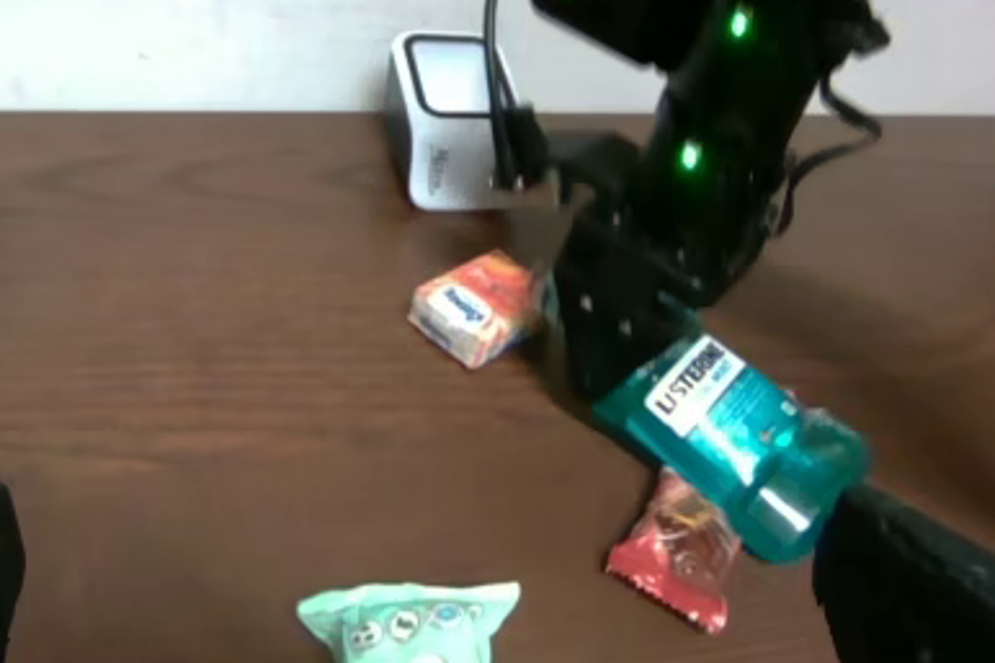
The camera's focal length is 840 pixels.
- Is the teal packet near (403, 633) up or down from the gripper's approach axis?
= down
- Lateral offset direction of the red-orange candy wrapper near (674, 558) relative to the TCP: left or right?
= right
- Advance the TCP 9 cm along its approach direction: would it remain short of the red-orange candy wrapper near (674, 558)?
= yes
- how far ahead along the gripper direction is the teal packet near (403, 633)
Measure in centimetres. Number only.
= 13.8
